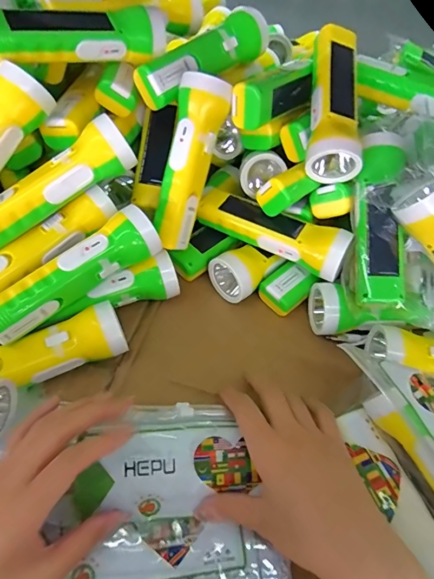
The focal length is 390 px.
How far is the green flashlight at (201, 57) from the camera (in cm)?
42.0
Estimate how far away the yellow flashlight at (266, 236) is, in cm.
41.4
